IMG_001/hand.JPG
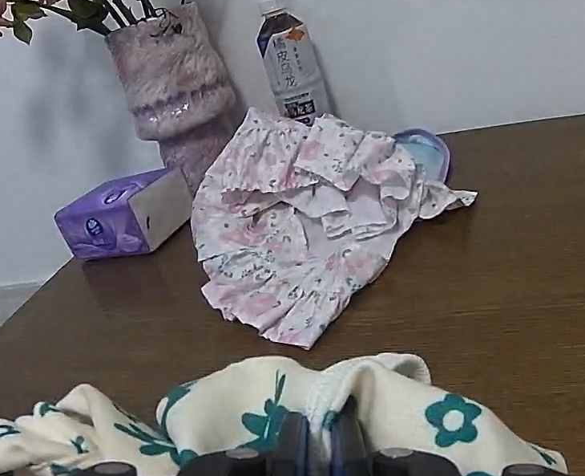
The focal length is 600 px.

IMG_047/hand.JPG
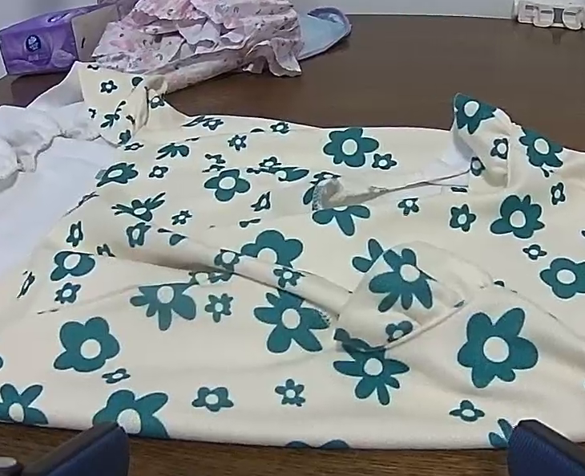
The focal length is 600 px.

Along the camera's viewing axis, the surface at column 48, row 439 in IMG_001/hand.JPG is 162 mm out.
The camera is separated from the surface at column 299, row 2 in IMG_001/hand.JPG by 708 mm.
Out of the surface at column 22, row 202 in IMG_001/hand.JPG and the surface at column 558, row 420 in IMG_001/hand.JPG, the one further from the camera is the surface at column 22, row 202 in IMG_001/hand.JPG.
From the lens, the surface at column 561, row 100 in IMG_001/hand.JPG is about 648 mm away.
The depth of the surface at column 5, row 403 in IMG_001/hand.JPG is 470 mm.
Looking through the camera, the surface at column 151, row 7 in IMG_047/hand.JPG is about 621 mm away.
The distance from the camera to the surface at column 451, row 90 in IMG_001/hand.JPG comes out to 696 mm.
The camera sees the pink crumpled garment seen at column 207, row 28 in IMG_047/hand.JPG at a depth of 583 mm.
